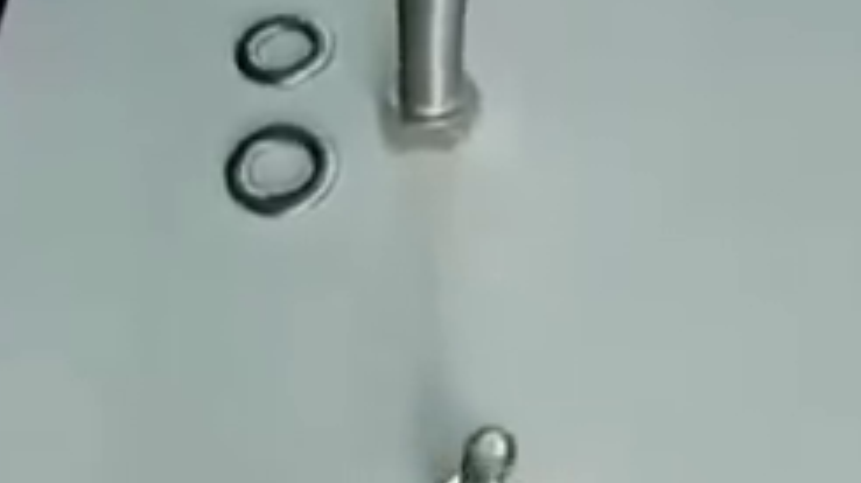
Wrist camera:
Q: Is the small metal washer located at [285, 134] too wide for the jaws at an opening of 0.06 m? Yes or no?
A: no
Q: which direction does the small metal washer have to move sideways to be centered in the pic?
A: right
